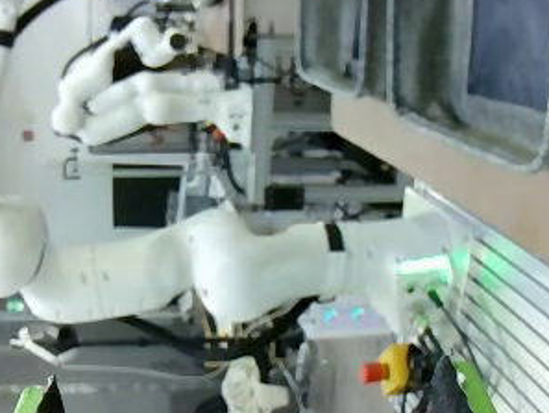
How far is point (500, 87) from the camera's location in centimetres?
62.4

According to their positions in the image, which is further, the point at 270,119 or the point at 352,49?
the point at 270,119

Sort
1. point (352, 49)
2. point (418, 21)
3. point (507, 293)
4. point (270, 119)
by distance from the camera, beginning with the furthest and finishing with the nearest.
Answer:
point (270, 119) → point (352, 49) → point (507, 293) → point (418, 21)

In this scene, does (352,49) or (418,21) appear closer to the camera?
(418,21)

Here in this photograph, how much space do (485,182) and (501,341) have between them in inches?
11.96

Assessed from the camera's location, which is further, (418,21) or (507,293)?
(507,293)

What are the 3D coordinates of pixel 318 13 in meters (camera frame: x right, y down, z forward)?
(0.070, -0.295, 1.012)

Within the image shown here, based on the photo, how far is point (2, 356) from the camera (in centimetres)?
445.5

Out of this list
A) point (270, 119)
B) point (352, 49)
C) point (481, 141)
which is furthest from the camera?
point (270, 119)

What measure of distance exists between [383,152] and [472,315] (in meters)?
0.27

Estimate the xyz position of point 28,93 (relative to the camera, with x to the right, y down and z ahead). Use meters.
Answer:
(-2.087, -0.968, 5.457)

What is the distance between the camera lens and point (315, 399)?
159.84 inches

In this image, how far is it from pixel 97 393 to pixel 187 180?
2051 millimetres

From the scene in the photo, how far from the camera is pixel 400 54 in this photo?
686 millimetres

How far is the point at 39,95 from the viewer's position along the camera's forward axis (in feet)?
17.93

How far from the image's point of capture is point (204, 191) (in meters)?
3.11

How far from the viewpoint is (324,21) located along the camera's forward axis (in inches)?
40.01

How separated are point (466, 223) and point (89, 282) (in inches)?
21.26

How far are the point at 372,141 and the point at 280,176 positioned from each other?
164.5 cm

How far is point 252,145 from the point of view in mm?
2421

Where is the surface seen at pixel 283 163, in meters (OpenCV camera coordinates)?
(0.040, -0.180, 2.869)

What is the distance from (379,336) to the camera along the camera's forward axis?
309.4 cm

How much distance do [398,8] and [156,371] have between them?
4194mm
